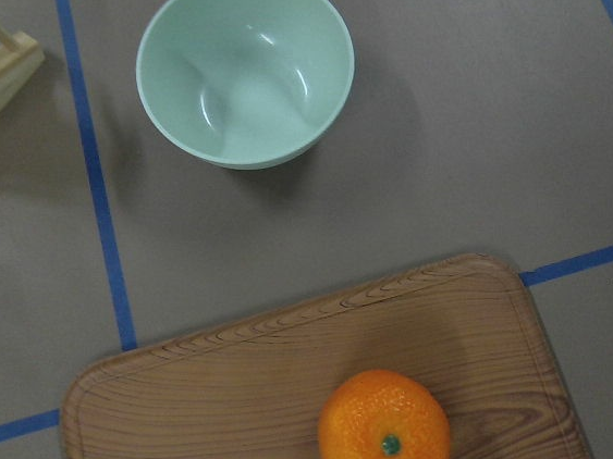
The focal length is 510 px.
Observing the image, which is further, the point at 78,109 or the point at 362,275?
the point at 78,109

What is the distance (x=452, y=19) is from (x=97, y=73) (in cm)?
24.5

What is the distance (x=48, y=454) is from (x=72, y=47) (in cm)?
26.1

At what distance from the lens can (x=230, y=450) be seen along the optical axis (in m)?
0.278

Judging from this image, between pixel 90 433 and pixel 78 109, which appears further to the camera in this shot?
pixel 78 109

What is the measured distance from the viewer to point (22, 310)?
0.308 meters

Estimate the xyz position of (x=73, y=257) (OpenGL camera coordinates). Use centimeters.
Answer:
(-14.5, -1.7, -31.6)

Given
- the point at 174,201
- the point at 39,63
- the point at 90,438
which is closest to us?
the point at 90,438

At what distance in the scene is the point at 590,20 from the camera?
1.138 feet

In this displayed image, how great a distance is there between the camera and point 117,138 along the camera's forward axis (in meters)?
0.334

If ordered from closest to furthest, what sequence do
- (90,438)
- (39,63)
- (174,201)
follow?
1. (90,438)
2. (174,201)
3. (39,63)

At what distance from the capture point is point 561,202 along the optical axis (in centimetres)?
31.8

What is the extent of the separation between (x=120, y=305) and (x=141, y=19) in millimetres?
198

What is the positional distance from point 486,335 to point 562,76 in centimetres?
18.3

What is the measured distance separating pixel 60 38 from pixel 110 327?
0.666 feet

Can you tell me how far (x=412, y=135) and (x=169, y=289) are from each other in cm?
18.3

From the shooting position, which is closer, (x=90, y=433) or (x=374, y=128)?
(x=90, y=433)

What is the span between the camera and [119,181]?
1.073ft

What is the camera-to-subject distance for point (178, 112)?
1.027 feet

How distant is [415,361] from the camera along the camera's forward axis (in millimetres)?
287

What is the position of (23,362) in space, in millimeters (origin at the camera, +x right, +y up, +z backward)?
(-168, -79, -301)

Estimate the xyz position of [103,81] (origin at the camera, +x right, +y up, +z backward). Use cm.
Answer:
(-13.6, 10.0, -34.4)

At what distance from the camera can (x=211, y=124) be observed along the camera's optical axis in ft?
1.081
